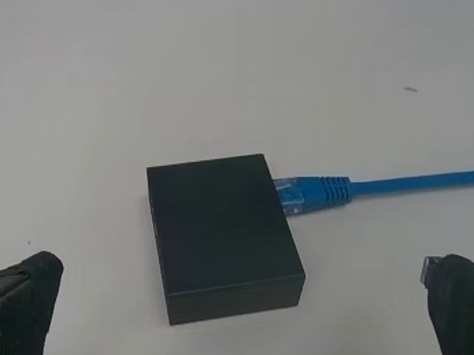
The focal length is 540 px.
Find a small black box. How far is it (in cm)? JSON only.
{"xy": [230, 261], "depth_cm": 17.0}
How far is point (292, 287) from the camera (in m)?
0.170
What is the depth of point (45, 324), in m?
0.095
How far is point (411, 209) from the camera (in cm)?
20.3
